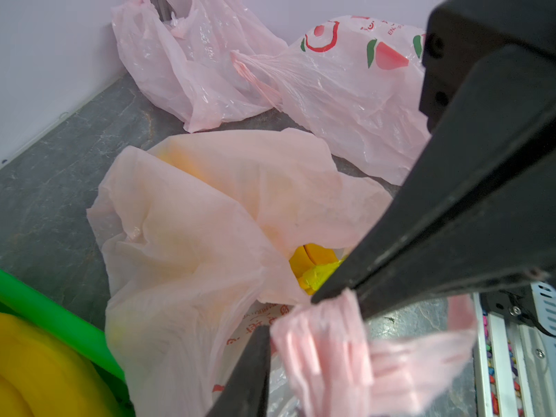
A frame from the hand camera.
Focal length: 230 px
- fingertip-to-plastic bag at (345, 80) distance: 351 mm
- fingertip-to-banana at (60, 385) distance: 190 mm
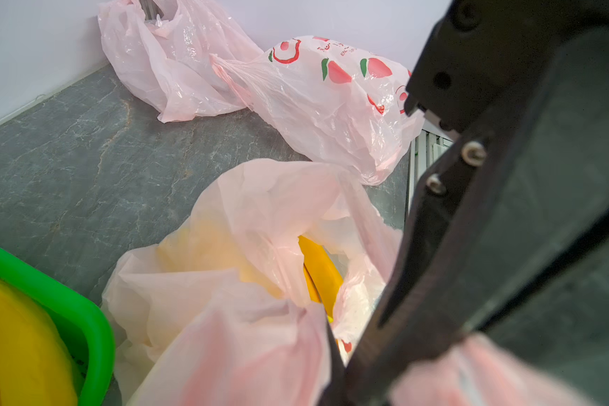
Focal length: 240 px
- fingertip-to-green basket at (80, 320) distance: 233 mm
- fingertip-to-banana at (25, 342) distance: 247 mm
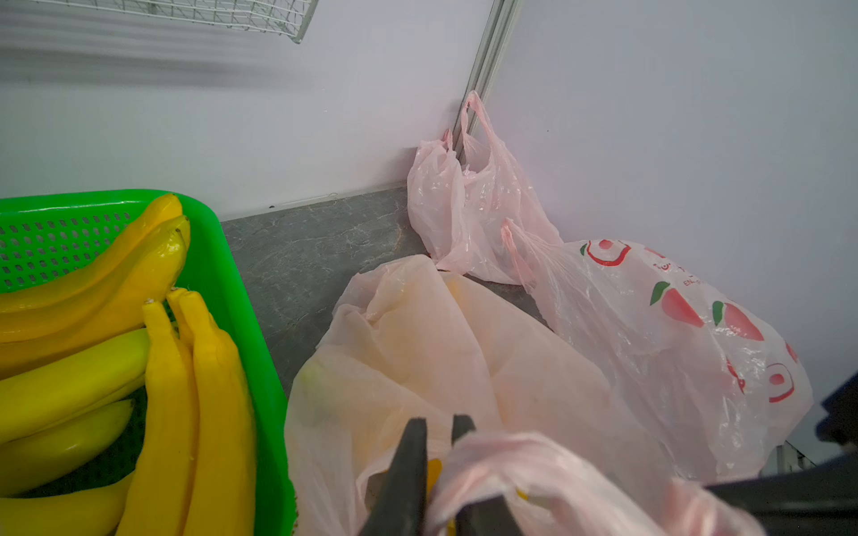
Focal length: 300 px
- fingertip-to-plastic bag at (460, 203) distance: 407 mm
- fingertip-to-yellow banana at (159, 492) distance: 189 mm
